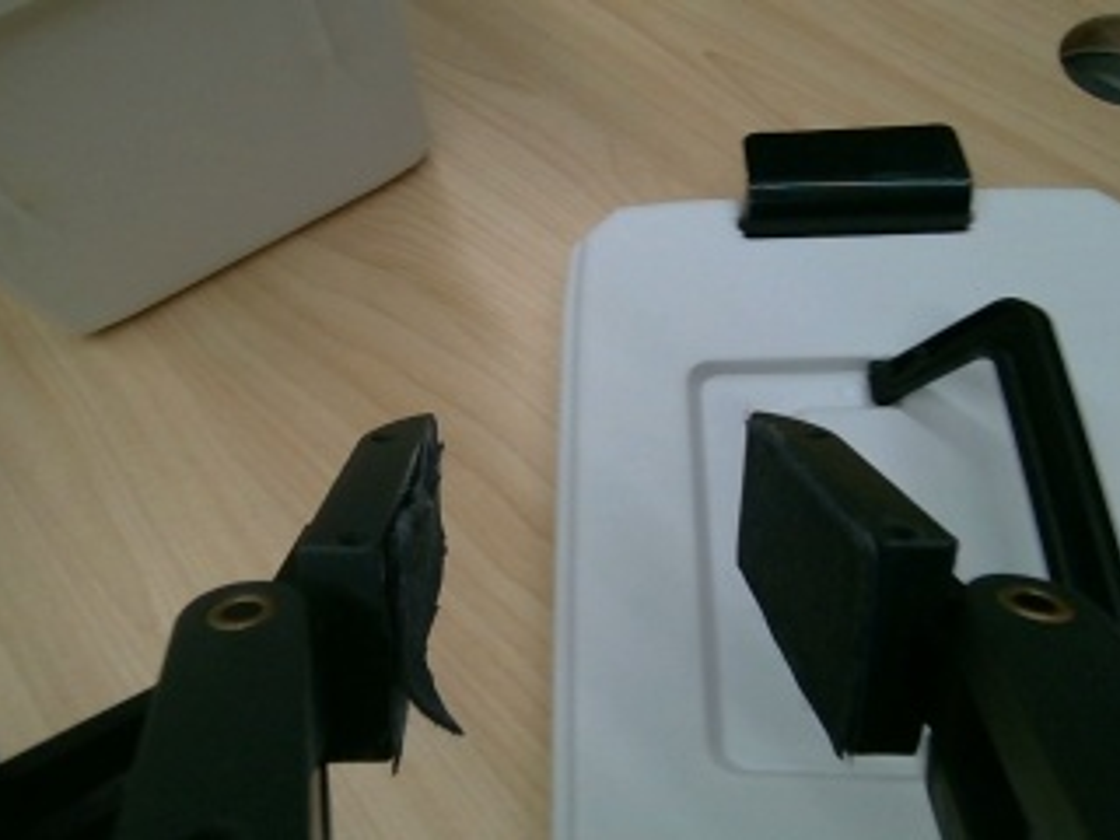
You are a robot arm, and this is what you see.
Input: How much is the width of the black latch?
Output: 0.033 meters wide.
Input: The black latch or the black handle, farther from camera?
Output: The black latch is deeper.
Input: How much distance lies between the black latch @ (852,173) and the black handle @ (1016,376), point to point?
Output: Straight line: 0.104 meters.
